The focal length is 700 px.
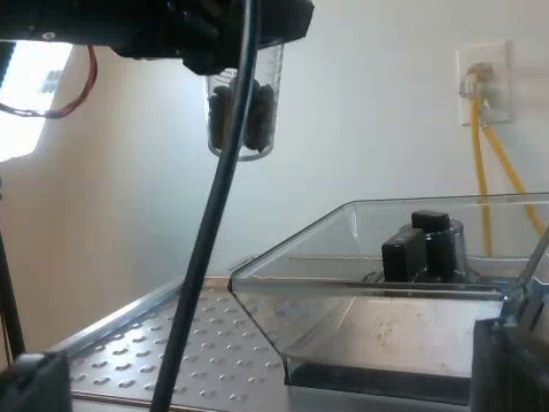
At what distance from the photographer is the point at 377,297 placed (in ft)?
1.00

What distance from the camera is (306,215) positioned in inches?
49.69

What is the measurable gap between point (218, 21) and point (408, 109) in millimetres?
884

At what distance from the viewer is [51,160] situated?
1.53m

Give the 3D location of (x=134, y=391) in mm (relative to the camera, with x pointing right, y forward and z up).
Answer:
(-71, 354, -95)

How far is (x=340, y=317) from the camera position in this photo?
0.32 m

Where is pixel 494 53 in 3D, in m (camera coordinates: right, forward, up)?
(0.333, 1.085, 0.231)

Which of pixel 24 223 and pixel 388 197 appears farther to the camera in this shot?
pixel 24 223

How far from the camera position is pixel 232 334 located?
1.374 ft

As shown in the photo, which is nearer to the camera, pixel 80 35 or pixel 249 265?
pixel 80 35

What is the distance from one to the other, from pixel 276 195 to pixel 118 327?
0.83m

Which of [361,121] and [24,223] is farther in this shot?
[24,223]

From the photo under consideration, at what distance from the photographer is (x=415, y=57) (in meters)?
1.14

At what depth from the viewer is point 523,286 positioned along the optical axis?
29.2cm

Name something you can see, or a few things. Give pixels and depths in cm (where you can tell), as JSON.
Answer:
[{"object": "clear bean hopper", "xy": [406, 272]}, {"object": "wall outlet", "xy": [486, 84], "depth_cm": 109.6}, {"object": "measuring glass", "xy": [268, 76]}]

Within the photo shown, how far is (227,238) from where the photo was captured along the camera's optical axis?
1347 mm

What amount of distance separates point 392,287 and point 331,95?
0.93 metres

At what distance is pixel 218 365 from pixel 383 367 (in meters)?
0.10
